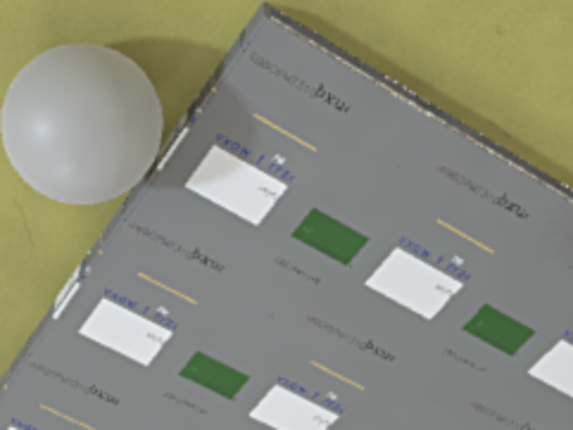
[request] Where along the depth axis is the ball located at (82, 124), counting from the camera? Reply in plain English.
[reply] Along the camera's viewing axis, the ball located at (82, 124) is 24.4 centimetres out.
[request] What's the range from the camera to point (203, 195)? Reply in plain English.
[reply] The camera sees point (203, 195) at a depth of 28.7 centimetres.
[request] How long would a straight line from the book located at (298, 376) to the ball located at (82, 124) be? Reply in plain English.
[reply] As the crow flies, the book located at (298, 376) to the ball located at (82, 124) is 11.6 centimetres.
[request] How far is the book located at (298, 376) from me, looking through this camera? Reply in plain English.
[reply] From where the picture was taken, the book located at (298, 376) is about 32.3 centimetres away.
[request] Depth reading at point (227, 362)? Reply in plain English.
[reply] Point (227, 362) sits 31.9 centimetres from the camera.
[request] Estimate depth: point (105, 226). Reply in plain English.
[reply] The range from the camera to point (105, 226) is 30.3 centimetres.
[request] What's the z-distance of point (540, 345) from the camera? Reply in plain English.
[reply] Point (540, 345) lies at roughly 31.9 centimetres from the camera.
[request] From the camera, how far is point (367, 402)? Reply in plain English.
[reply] Measured from the camera, point (367, 402) is 32.9 centimetres away.
